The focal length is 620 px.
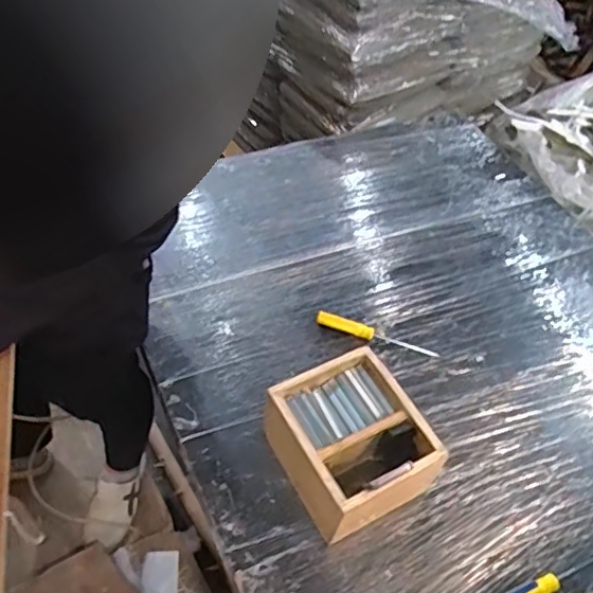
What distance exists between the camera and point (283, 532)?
0.922m

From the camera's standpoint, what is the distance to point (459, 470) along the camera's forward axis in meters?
1.015

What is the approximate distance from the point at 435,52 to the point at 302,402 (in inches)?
55.46

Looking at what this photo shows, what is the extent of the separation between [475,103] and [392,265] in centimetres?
126.3

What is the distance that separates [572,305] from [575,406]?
252 mm

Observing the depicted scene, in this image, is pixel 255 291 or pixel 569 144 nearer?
pixel 255 291

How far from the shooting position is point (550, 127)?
2174mm

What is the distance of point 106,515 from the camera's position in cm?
152.2

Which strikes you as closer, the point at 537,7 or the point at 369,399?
the point at 369,399

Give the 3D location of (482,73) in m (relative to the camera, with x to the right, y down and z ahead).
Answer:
(0.669, -0.802, 2.219)

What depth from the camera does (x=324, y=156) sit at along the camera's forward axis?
5.181 ft

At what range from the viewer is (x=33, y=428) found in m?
1.552

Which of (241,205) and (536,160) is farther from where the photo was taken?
(536,160)

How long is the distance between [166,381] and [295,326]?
26.3 cm

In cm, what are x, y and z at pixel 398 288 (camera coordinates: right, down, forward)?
(21.1, -1.6, 127.2)

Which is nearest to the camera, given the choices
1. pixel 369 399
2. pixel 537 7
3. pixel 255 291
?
pixel 369 399

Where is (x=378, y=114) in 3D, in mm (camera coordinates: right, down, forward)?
(259, -574, 1949)

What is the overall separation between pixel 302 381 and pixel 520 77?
1.786 meters

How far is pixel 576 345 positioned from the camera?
122.2 centimetres

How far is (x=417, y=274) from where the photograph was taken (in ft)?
4.268

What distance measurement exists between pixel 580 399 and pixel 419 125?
0.886m

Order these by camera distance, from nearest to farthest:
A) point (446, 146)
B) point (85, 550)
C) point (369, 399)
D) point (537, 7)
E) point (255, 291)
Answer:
1. point (369, 399)
2. point (255, 291)
3. point (85, 550)
4. point (446, 146)
5. point (537, 7)

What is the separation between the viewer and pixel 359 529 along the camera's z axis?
0.934 metres
